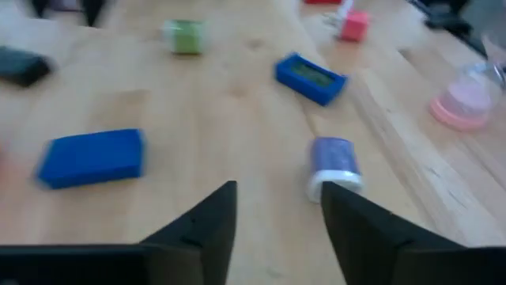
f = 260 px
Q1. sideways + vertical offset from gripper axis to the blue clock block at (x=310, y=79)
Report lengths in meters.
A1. Move the gripper 0.040 m right and 0.032 m up.

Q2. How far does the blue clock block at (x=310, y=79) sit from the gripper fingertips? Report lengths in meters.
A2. Estimated at 0.155 m.

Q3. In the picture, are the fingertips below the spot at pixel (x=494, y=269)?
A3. No.

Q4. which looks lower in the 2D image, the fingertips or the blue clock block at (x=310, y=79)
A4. In the 2D image, the fingertips appear lower than the blue clock block at (x=310, y=79).

